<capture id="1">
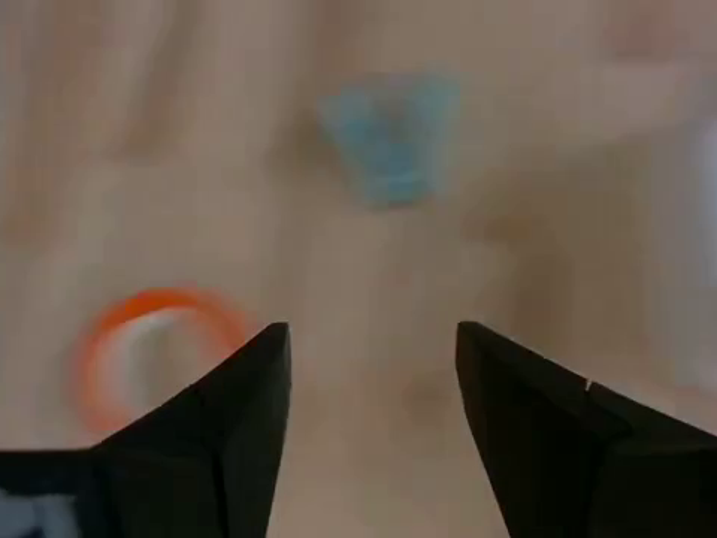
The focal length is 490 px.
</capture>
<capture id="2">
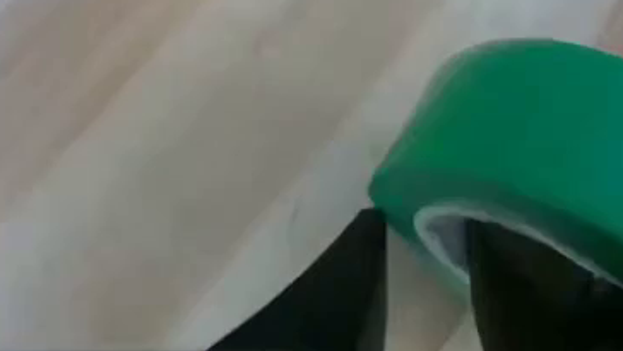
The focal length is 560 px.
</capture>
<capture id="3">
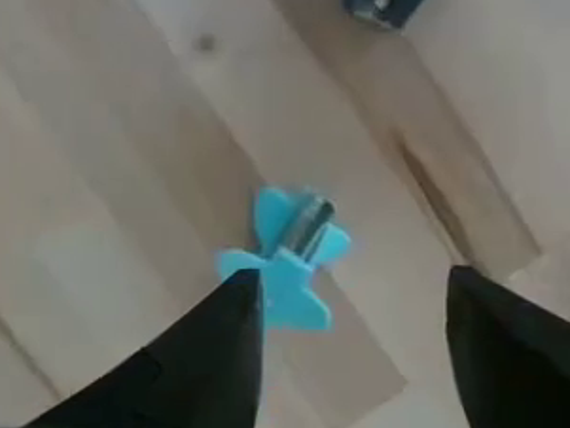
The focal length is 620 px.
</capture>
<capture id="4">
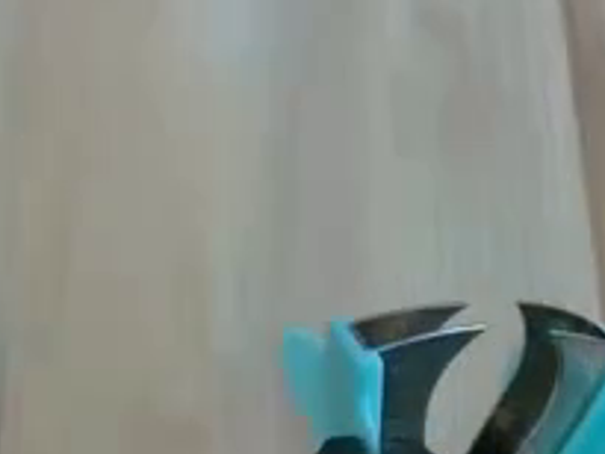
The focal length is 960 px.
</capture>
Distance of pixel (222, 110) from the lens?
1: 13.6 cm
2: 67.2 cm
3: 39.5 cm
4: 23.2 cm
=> 4
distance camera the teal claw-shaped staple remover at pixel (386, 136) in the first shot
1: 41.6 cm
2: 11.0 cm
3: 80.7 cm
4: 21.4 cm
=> 4
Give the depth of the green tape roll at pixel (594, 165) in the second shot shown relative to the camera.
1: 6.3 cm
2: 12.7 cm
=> 1
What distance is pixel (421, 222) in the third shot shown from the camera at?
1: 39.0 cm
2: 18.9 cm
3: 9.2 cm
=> 2
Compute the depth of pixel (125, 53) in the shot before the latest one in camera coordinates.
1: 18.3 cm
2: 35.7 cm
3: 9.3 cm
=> 1
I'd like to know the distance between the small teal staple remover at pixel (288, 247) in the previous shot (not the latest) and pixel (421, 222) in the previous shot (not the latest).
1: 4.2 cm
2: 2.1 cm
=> 1
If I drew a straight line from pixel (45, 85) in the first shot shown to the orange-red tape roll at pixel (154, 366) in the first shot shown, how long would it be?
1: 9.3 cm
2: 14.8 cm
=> 2
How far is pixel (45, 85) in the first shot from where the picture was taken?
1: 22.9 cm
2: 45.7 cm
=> 1
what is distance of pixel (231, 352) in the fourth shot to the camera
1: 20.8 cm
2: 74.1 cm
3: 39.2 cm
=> 1
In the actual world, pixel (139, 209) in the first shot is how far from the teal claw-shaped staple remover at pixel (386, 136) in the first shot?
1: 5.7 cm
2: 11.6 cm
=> 2
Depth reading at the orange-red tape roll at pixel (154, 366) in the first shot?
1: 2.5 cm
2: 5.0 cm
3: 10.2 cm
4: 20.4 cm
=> 4
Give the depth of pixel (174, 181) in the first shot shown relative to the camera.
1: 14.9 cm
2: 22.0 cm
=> 2
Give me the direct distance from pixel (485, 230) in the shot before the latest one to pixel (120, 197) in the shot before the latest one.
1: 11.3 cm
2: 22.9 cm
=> 1
